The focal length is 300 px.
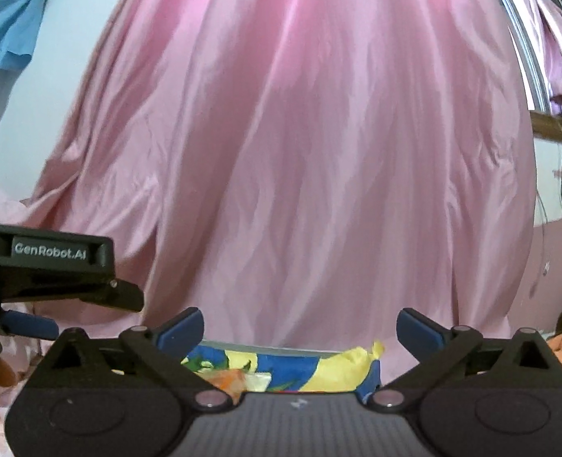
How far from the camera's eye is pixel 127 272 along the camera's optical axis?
42.5 cm

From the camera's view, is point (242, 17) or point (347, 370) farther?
point (242, 17)

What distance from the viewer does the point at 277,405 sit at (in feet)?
0.176

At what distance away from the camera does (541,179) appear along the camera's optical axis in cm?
54.5

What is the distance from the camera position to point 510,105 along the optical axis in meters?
0.443

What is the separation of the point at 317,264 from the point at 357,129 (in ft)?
0.769

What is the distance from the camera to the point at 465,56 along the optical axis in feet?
1.648

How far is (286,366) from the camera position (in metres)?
0.412

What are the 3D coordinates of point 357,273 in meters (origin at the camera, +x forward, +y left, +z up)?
(0.499, -0.130, -0.077)

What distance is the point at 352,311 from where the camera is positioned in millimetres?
505

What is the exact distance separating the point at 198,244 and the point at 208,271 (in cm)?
5.4

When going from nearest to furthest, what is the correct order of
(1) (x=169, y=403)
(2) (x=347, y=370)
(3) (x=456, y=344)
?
(1) (x=169, y=403) → (3) (x=456, y=344) → (2) (x=347, y=370)

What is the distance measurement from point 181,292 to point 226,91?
38.0 centimetres

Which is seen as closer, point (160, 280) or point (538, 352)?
point (538, 352)

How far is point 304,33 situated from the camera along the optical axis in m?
0.569

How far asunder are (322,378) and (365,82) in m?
0.482

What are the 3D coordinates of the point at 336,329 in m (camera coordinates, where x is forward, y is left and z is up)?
(0.503, -0.097, -0.177)

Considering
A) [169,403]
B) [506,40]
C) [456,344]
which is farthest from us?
[506,40]

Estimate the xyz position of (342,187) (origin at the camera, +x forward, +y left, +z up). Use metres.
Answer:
(0.480, -0.100, 0.067)

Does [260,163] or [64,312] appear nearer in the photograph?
[64,312]

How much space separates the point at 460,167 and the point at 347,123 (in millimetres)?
272

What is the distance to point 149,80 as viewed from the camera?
0.559 m

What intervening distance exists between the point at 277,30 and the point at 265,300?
59.3cm
